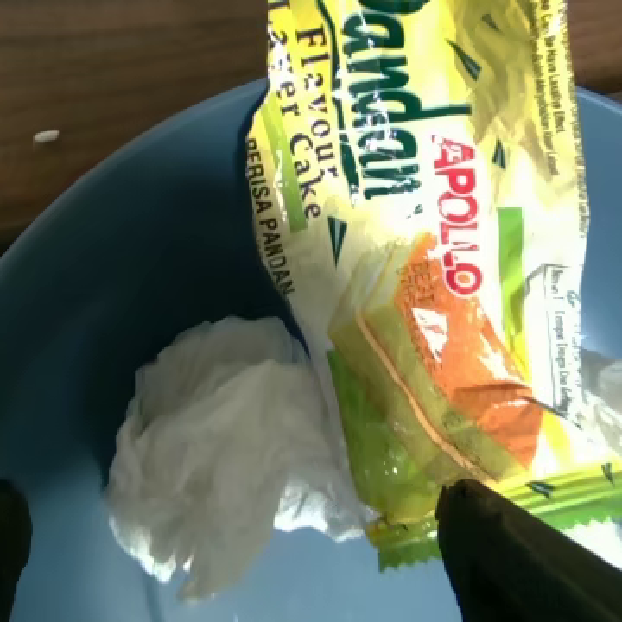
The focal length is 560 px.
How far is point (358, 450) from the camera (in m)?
0.107
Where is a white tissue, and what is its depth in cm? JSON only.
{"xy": [230, 469], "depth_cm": 10.3}
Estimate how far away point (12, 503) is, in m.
0.096
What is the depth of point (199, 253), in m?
0.116
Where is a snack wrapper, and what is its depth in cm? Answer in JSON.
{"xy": [418, 165], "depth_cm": 9.9}
